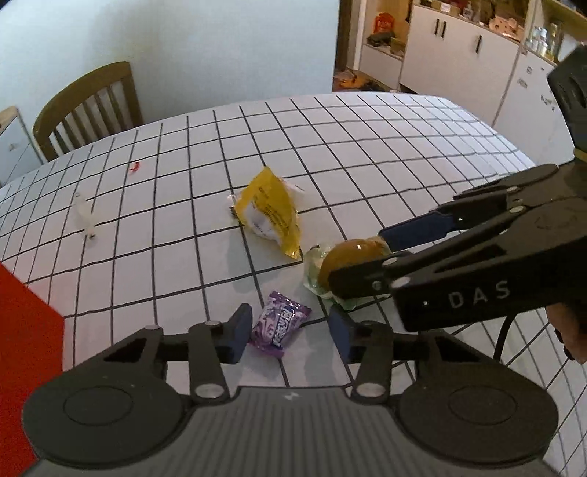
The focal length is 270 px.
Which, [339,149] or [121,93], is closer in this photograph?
[339,149]

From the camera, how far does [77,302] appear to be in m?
0.17

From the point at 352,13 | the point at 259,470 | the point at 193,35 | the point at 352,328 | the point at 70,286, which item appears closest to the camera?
the point at 259,470

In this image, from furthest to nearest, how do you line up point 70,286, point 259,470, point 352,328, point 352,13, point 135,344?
point 352,13 → point 70,286 → point 352,328 → point 135,344 → point 259,470

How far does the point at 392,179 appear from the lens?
0.872ft

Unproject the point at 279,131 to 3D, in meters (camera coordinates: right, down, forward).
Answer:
(-0.015, -0.137, 0.312)

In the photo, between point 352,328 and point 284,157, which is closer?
point 352,328

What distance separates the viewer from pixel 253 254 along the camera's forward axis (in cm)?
20.6

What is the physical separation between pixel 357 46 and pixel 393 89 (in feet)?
2.20

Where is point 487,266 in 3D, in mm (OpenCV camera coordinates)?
(59, 7, 67)

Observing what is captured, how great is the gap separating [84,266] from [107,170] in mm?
141

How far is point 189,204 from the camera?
0.24 metres

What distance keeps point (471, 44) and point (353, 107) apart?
1795 millimetres

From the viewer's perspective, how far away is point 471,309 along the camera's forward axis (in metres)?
0.07

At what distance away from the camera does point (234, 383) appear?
149 millimetres

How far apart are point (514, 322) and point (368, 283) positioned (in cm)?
16.3

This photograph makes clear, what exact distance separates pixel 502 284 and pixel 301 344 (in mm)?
127

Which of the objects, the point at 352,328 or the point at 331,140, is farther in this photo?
the point at 331,140

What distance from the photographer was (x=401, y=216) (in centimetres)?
23.5

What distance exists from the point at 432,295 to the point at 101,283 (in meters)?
0.23

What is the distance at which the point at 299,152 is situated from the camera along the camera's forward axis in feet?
0.94

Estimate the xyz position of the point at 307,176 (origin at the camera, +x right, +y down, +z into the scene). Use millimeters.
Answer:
(16, -66, 262)

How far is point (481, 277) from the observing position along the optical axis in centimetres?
6.9
